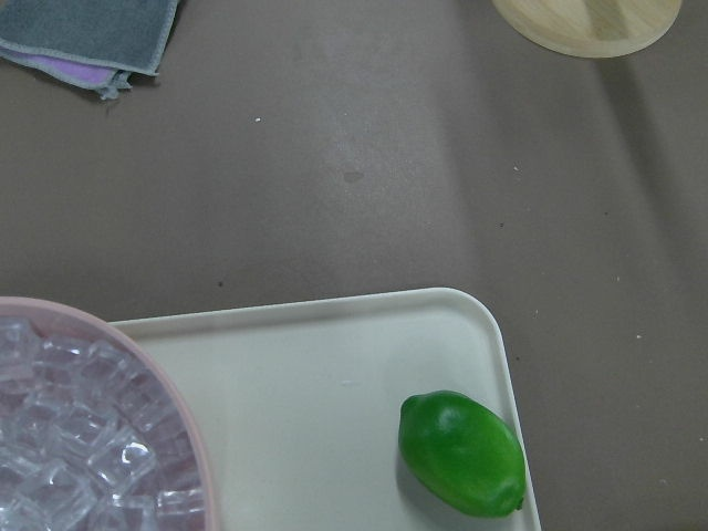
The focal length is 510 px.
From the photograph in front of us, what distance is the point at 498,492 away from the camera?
242 millimetres

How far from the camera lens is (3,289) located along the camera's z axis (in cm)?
32.6

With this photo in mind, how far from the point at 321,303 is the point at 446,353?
0.267ft

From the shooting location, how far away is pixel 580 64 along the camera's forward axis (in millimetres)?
377

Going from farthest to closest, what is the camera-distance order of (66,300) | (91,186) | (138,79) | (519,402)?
1. (138,79)
2. (91,186)
3. (66,300)
4. (519,402)

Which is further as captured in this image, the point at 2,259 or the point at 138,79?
the point at 138,79

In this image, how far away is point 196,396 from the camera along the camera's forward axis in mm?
301

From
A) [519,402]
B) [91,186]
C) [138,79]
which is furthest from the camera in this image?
[138,79]

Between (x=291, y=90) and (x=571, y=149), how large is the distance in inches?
7.98

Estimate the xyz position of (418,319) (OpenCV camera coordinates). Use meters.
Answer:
(0.039, 0.034, 0.314)

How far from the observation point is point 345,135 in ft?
1.181

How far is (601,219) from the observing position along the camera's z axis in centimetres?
33.6

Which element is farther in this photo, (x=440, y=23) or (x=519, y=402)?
(x=440, y=23)

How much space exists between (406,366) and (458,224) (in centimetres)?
10.0

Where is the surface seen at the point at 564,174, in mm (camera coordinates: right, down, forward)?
(142, -61, 347)

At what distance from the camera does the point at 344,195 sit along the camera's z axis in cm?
34.5

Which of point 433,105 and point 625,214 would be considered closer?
point 625,214

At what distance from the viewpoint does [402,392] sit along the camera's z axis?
0.300m

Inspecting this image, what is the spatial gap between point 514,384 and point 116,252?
0.264 metres

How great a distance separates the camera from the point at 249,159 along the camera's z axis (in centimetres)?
35.5

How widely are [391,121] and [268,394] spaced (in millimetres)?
204

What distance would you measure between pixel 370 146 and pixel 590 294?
174mm

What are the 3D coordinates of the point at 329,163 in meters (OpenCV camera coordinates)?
(-0.018, -0.070, 0.353)
